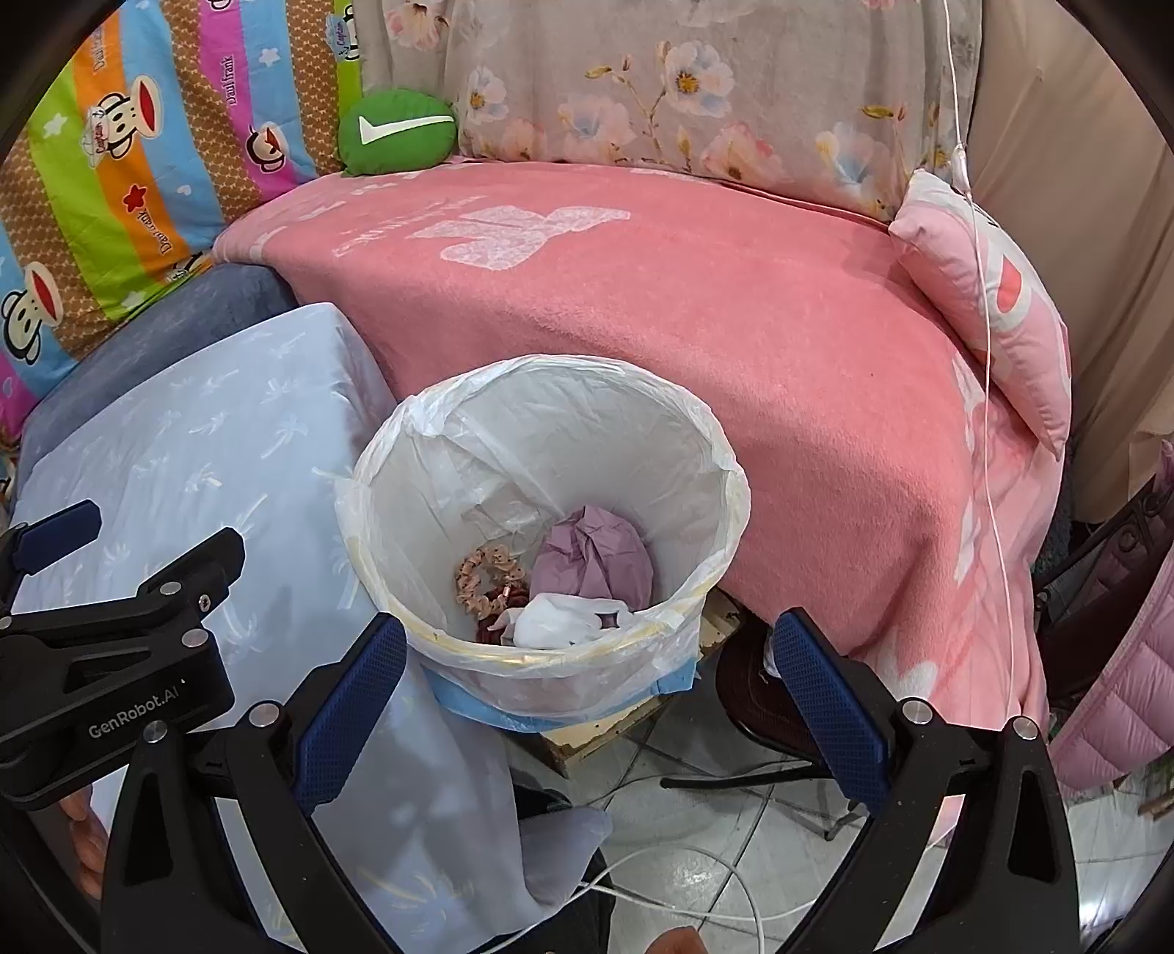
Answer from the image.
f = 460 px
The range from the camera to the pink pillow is 34 centimetres.
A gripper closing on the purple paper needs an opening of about 8 centimetres.
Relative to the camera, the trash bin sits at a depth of 38 centimetres.
